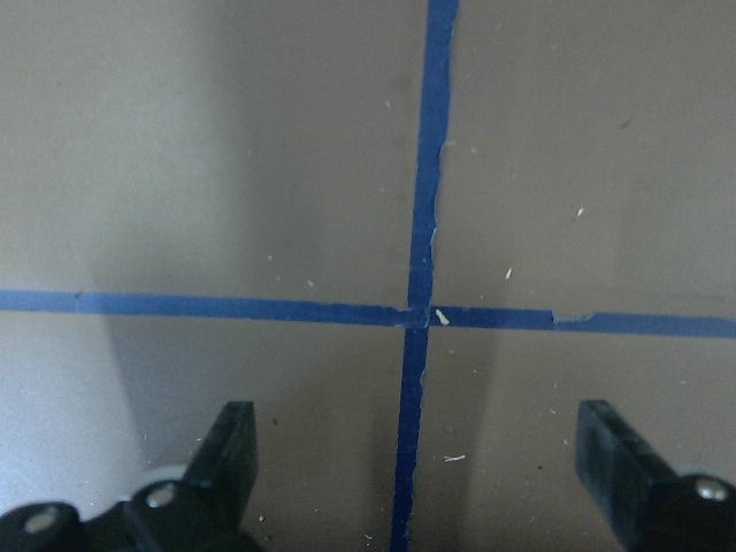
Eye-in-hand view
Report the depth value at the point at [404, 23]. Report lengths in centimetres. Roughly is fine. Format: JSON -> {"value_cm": 17}
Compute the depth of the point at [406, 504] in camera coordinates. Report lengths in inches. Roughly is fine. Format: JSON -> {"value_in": 11}
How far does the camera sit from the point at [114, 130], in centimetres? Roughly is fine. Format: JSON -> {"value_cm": 19}
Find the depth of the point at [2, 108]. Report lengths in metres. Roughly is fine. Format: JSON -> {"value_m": 0.19}
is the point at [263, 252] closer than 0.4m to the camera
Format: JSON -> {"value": true}
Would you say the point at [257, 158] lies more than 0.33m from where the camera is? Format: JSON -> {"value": false}
